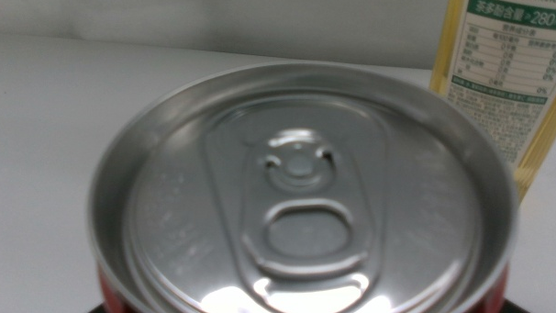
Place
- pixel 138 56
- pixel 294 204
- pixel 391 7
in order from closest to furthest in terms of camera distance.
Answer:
pixel 294 204, pixel 391 7, pixel 138 56

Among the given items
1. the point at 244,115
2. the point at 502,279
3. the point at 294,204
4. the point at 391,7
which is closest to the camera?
the point at 502,279

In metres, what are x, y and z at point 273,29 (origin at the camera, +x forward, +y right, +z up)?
(0.350, -0.003, 0.107)

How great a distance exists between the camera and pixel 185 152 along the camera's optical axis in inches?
10.00

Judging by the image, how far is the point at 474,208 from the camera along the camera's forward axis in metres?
0.254

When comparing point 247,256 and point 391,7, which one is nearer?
point 247,256

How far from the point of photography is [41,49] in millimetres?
383

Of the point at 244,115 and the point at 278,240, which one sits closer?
the point at 278,240

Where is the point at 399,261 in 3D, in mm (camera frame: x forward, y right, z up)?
(206, 60, -52)

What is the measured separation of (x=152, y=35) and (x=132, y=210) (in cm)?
20.5

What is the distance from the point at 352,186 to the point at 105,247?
0.138 m

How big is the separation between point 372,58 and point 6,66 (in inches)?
12.41

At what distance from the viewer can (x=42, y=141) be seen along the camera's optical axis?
28.5 cm

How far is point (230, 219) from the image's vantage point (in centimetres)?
22.2

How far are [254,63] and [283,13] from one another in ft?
0.154

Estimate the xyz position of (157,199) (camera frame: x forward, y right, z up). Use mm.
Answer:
(231, -67, -24)

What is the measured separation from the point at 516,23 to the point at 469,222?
13.1cm

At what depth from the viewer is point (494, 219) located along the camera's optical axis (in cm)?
24.4

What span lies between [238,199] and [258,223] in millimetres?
20

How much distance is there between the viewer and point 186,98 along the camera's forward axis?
0.289m

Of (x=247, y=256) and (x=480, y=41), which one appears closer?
(x=480, y=41)

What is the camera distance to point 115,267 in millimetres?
204

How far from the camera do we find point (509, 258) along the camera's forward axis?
0.663 feet
